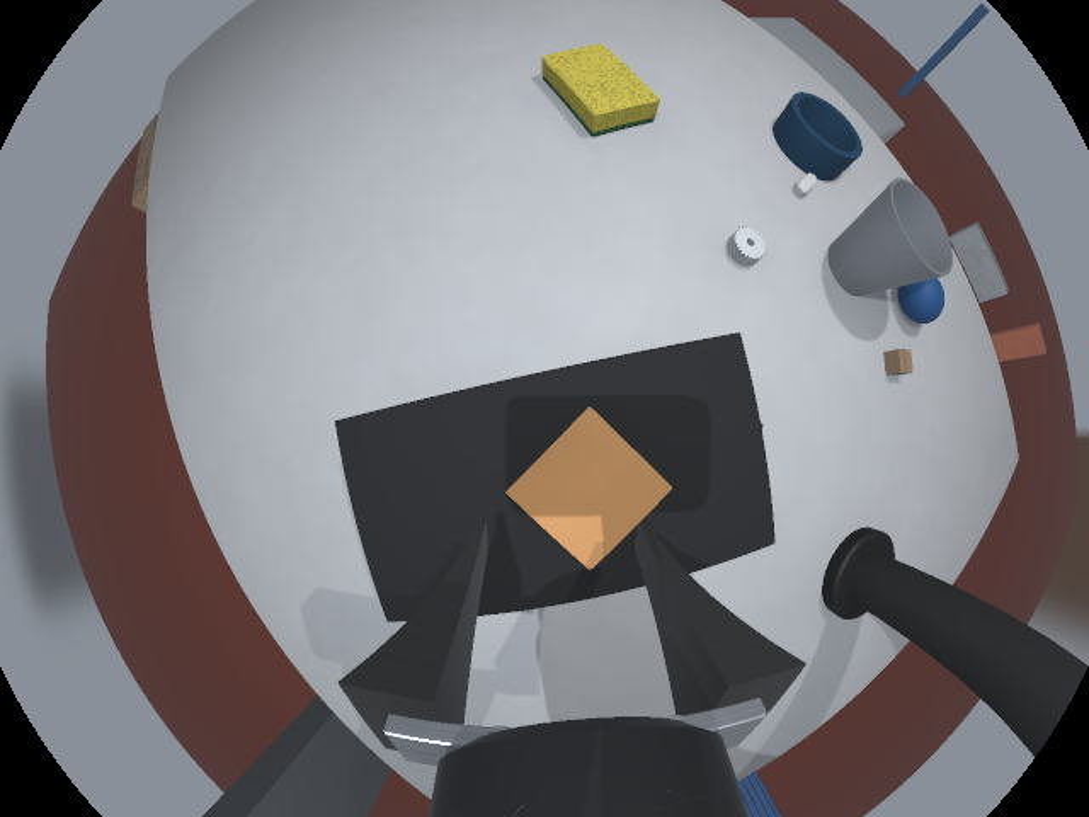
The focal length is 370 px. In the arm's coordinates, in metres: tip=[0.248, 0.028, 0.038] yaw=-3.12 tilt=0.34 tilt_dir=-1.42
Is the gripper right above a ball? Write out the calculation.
Ball: at (921, 300)
Spot straight below the gripper: (561, 516)
Offset right in the image: about 0.348 m
Offset up in the image: about 0.161 m
Image right, in the arm's axes = (cos(yaw), sin(yaw)) = (cos(-3.12), sin(-3.12)) = (-1.000, -0.022)
Image up, in the arm's axes = (-sin(yaw), cos(yaw)) = (0.022, -1.000)
Move = offset right * image right + offset up * image up = 0.348 * (-1.000, -0.022) + 0.161 * (0.022, -1.000) = (-0.344, -0.169) m
Target = tip + move = (0.248, 0.028) + (-0.344, -0.169) = (-0.096, -0.141) m
Distance to move = sqrt((-0.344)^2 + (-0.169)^2) = 0.383 m
Lined up (within 0.02 m)? 0.383 >= 0.02, so no
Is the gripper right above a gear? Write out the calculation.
Gear: at (746, 245)
Spot straight below the gripper: (561, 516)
Offset right in the image: about 0.148 m
Offset up in the image: about 0.187 m
Image right, in the arm's axes = (cos(yaw), sin(yaw)) = (cos(-3.12), sin(-3.12)) = (-1.000, -0.022)
Image up, in the arm's axes = (-sin(yaw), cos(yaw)) = (0.022, -1.000)
Move = offset right * image right + offset up * image up = 0.148 * (-1.000, -0.022) + 0.187 * (0.022, -1.000) = (-0.144, -0.190) m
Target = tip + move = (0.248, 0.028) + (-0.144, -0.190) = (0.104, -0.162) m
Distance to move = sqrt((-0.144)^2 + (-0.190)^2) = 0.238 m
Lined up (within 0.02 m)? 0.238 >= 0.02, so no
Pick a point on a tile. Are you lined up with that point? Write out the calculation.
Tile: at (589, 489)
Spot straight below the gripper: (561, 516)
Offset right in the image: about 0.013 m
Offset up in the image: about 0.014 m
Image right, in the arm's axes = (cos(yaw), sin(yaw)) = (cos(-3.12), sin(-3.12)) = (-1.000, -0.022)
Image up, in the arm's axes = (-sin(yaw), cos(yaw)) = (0.022, -1.000)
Move = offset right * image right + offset up * image up = 0.013 * (-1.000, -0.022) + 0.014 * (0.022, -1.000) = (-0.013, -0.014) m
Target = tip + move = (0.248, 0.028) + (-0.013, -0.014) = (0.235, 0.014) m
Distance to move = sqrt((-0.013)^2 + (-0.014)^2) = 0.019 m
Lined up (within 0.02 m)? 0.019 < 0.02, so yes
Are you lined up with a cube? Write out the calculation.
Cube: at (897, 361)
Spot straight below the gripper: (561, 516)
Offset right in the image: about 0.318 m
Offset up in the image: about 0.102 m
Image right, in the arm's axes = (cos(yaw), sin(yaw)) = (cos(-3.12), sin(-3.12)) = (-1.000, -0.022)
Image up, in the arm's axes = (-sin(yaw), cos(yaw)) = (0.022, -1.000)
Move = offset right * image right + offset up * image up = 0.318 * (-1.000, -0.022) + 0.102 * (0.022, -1.000) = (-0.316, -0.109) m
Target = tip + move = (0.248, 0.028) + (-0.316, -0.109) = (-0.068, -0.081) m
Distance to move = sqrt((-0.316)^2 + (-0.109)^2) = 0.334 m
Lined up (within 0.02 m)? 0.334 >= 0.02, so no
